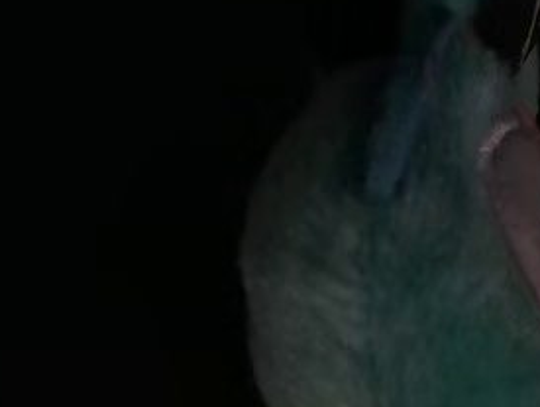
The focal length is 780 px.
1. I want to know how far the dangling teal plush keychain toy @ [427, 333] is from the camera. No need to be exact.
I'd say 7 cm.
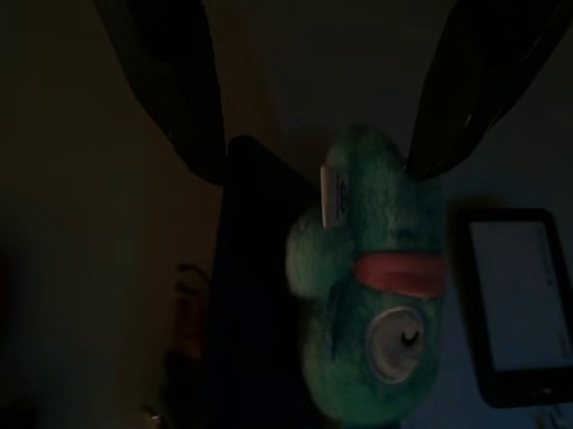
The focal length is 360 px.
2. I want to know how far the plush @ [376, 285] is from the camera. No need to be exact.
I'd say 10 cm.
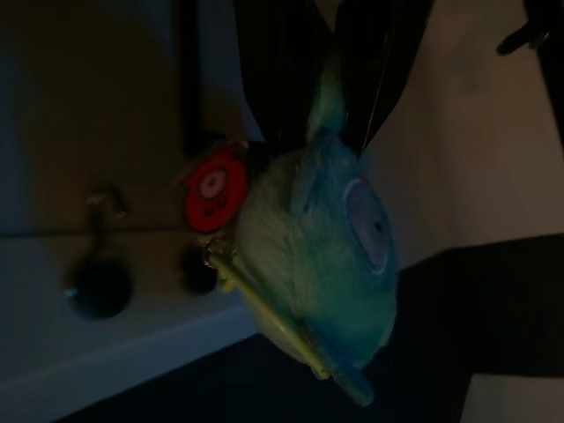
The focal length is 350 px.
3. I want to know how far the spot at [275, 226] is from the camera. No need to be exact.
I'd say 7 cm.
